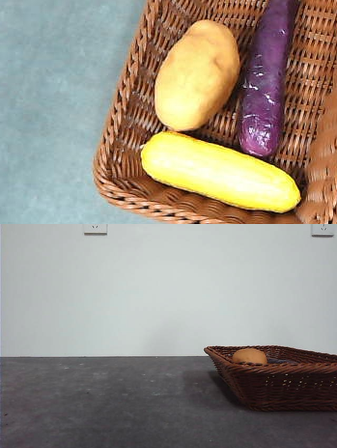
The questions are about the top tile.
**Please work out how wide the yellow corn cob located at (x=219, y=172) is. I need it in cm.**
4.1cm.

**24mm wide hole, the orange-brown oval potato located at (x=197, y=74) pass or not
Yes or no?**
No.

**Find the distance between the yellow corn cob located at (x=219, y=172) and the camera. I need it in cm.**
33.2cm.

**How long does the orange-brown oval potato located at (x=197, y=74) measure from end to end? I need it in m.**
0.091m.

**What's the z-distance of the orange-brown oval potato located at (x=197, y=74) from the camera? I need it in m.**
0.327m.

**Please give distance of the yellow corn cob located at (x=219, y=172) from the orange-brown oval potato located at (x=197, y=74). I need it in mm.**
75mm.

